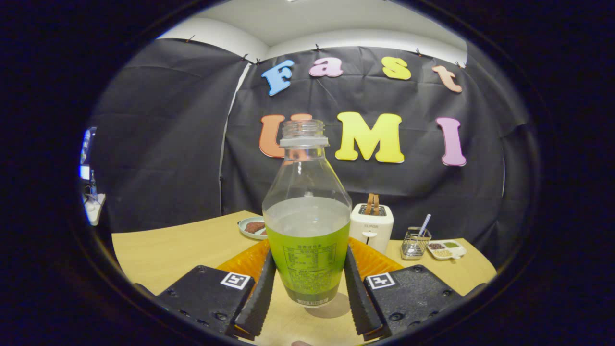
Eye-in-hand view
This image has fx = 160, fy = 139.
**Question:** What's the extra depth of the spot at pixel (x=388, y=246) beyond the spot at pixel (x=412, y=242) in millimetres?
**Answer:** 110 millimetres

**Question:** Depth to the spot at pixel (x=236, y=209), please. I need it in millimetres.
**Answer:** 863 millimetres

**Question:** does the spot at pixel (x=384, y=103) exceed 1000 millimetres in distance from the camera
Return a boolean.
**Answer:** false

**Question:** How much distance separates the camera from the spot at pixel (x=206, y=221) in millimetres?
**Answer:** 572 millimetres

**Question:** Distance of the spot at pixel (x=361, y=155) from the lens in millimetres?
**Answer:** 700 millimetres

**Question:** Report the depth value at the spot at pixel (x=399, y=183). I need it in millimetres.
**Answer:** 630 millimetres

